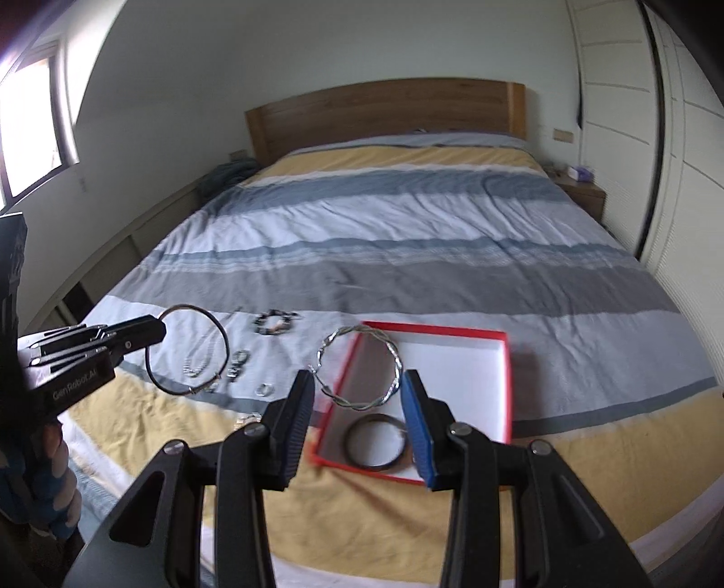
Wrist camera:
Query: From this vantage point, how far off is the point at (504, 122)?
A: 0.17 m
B: 1.29 m
C: 0.34 m
D: 0.66 m
Result: B
Query: Compare the point at (253, 305) with the point at (337, 120): which one is closer to the camera?
A: the point at (337, 120)
B: the point at (253, 305)
Result: B
Query: Next: depth of the point at (365, 139) minus depth of the point at (425, 299).
A: 1.48 m
B: 0.89 m
Result: B
Query: Depth of the point at (385, 276) from the viewer?
A: 2.25 m
B: 1.40 m
C: 0.87 m
D: 0.54 m
Result: D
Query: Estimate how far from the lens the point at (457, 90) is.
A: 0.77 m
B: 1.98 m
C: 3.18 m
D: 1.24 m
Result: D
